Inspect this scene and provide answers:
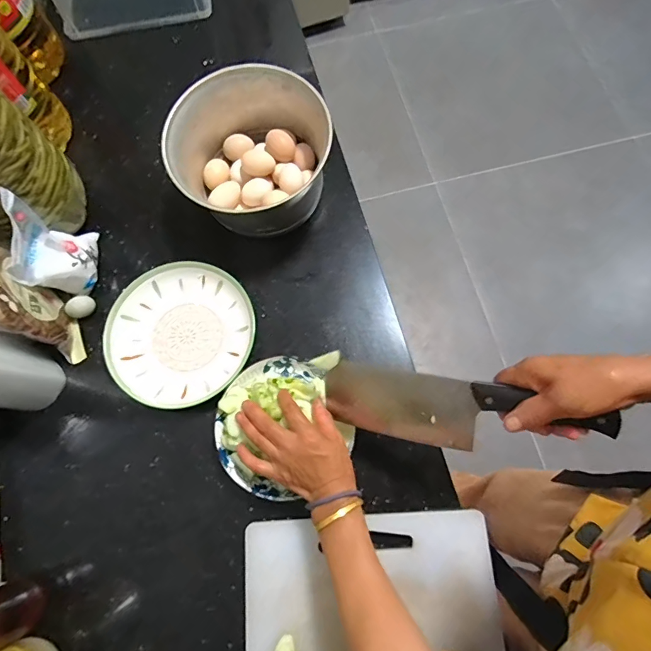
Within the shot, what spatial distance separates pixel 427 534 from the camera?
508 mm

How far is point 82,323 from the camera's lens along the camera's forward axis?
610 millimetres

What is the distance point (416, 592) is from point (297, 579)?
14.0cm

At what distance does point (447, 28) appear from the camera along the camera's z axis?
5.443ft

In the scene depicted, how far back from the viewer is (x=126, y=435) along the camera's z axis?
56.6cm

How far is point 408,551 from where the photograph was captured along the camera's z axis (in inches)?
19.76

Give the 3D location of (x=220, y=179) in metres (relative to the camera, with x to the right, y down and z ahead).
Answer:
(-0.163, -0.226, 0.647)

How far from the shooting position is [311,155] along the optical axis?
0.638 meters

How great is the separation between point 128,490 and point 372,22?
1880 millimetres

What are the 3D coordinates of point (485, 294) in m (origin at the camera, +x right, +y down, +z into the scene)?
(0.540, -0.103, 1.418)

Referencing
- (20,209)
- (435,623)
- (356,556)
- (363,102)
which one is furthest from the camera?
(363,102)

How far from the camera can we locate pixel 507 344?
1.372 meters

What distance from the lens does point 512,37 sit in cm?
166.8

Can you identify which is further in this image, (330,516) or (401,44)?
(401,44)

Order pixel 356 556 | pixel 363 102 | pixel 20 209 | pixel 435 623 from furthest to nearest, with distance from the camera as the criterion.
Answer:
pixel 363 102
pixel 20 209
pixel 435 623
pixel 356 556

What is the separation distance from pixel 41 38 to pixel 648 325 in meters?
1.836

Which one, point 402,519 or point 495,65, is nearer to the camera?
point 402,519

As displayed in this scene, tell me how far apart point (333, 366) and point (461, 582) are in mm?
290

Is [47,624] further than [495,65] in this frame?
No

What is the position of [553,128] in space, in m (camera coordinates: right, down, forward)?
(0.962, -0.831, 1.770)

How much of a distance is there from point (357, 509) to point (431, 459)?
14.0cm

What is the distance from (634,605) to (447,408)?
230 millimetres

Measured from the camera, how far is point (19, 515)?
54.3 cm
